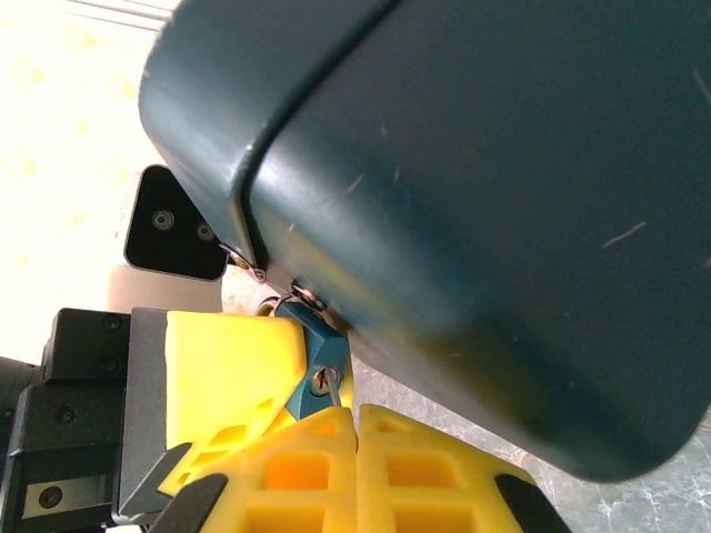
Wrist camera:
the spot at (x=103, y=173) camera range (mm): 673
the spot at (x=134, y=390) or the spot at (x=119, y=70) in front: spot at (x=134, y=390)
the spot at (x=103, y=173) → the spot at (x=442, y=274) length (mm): 758
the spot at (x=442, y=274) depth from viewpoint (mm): 51
